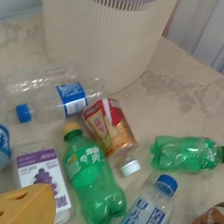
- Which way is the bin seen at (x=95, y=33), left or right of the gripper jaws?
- The bin seen at (x=95, y=33) lies to the gripper's left.
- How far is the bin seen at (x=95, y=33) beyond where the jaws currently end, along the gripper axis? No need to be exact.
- The approach depth from the fingertips to the bin seen at (x=95, y=33) is about 14 inches.
